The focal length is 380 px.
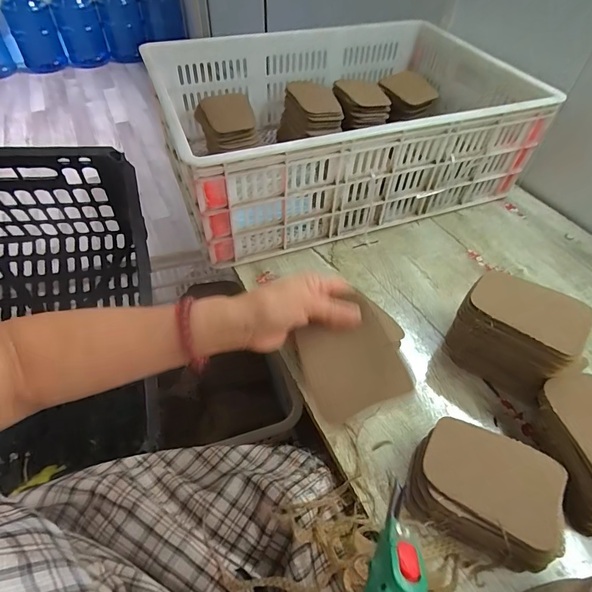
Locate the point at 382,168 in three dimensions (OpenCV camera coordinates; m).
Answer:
(0.131, -0.194, 0.574)

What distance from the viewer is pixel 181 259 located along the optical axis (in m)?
0.82

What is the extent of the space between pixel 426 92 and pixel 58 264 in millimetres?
858

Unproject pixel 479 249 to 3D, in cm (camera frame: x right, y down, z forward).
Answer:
(31.6, -8.1, 65.2)

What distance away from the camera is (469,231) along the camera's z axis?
2.234 ft

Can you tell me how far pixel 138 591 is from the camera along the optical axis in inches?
11.42

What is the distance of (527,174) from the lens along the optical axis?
0.72 meters

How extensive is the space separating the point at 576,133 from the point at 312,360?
25.65 inches

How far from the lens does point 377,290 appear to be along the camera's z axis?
0.58 meters

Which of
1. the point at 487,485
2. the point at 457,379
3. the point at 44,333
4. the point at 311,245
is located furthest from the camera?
the point at 311,245

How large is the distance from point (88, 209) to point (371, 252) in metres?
0.53

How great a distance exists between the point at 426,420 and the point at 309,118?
59.4 centimetres

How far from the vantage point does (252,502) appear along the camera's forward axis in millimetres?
390

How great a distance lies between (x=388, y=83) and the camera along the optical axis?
0.83 metres

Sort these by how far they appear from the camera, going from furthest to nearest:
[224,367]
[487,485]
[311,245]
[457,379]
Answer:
[224,367], [311,245], [457,379], [487,485]

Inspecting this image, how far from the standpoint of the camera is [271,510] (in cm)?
37.3

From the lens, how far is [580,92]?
0.64m

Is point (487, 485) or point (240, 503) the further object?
point (240, 503)

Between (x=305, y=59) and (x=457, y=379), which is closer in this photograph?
(x=457, y=379)

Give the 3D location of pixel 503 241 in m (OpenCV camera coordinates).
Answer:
(0.368, -0.097, 0.670)

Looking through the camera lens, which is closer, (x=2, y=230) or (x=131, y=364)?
(x=131, y=364)

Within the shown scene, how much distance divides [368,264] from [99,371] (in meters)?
0.43

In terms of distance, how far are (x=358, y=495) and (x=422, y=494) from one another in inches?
2.55
